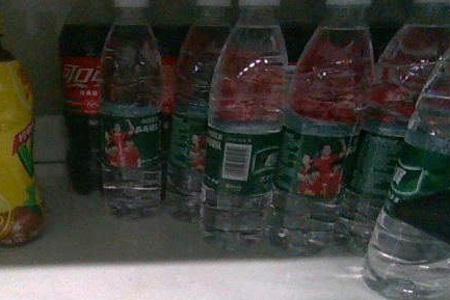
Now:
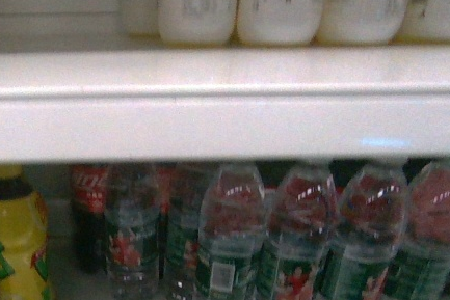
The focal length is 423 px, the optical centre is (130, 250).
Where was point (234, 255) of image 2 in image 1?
[251, 132]
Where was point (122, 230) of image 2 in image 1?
[119, 123]
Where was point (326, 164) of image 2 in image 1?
[362, 13]
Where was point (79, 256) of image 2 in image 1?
[72, 174]
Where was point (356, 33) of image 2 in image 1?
out of view
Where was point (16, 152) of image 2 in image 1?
out of view
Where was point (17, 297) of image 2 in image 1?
out of view
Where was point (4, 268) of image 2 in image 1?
out of view
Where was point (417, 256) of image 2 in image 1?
out of view
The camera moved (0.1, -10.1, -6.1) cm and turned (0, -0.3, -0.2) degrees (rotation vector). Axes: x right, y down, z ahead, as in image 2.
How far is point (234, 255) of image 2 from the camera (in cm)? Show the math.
Same point in image 1: (251, 132)
Lens distortion: small
Corrected for the turn = (251, 132) rotated by (0, 0.3, 0.2) degrees = (254, 132)
Disparity in y = 132 − 255 = -123 px
Pixels from centre = 132 − 250 = -118 px
Depth = (focal length × move down − pixels from centre × move ahead) / disparity = (423 × (-10.1) − (-118) × (-6.1)) / (-123) = (-4272.3 − 719.8) / (-123) = -4992.1 / (-123) = 40.6 cm
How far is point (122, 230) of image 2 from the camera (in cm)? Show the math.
Same point in image 1: (119, 123)
Lens distortion: small
Corrected for the turn = (119, 123) rotated by (0, 0.3, 0.2) degrees = (122, 123)
Disparity in y = 123 − 230 = -107 px
Pixels from centre = 123 − 250 = -127 px
Depth = (focal length × move down − pixels from centre × move ahead) / disparity = (423 × (-10.1) − (-127) × (-6.1)) / (-107) = (-4272.3 − 774.7) / (-107) = -5047 / (-107) = 47.2 cm
